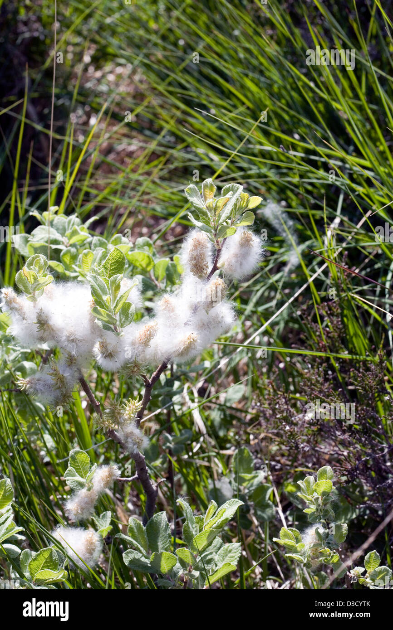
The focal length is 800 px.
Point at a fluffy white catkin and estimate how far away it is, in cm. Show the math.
Pixel: (90, 496)
Opposite edges: (69, 519), (115, 465)
Size in pixels = √((115 − 69)² + (519 − 465)²) = 71 px
Physical size ≈ 3.6 cm
Depth = focal length × physical size ÷ size in pixels = 800 × 3.6 ÷ 71 = 40.6 cm
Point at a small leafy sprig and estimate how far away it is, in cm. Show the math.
Pixel: (187, 557)
Opposite edges: (124, 555), (238, 543)
Size in pixels = √((238 − 124)² + (555 − 543)²) = 115 px
Physical size ≈ 5.9 cm
Depth = focal length × physical size ÷ size in pixels = 800 × 5.9 ÷ 115 = 41.0 cm
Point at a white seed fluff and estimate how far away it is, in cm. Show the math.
Pixel: (80, 545)
Opposite edges: (56, 528), (99, 558)
Size in pixels = √((99 − 56)² + (558 − 528)²) = 52 px
Physical size ≈ 2.7 cm
Depth = focal length × physical size ÷ size in pixels = 800 × 2.7 ÷ 52 = 41.5 cm
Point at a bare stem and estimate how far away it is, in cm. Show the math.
Pixel: (140, 477)
Opposite edges: (113, 429), (153, 513)
Size in pixels = √((153 − 113)² + (513 − 429)²) = 93 px
Physical size ≈ 5.1 cm
Depth = focal length × physical size ÷ size in pixels = 800 × 5.1 ÷ 93 = 43.9 cm
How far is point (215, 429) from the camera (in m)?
0.572
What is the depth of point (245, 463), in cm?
50.2
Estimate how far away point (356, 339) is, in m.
0.536
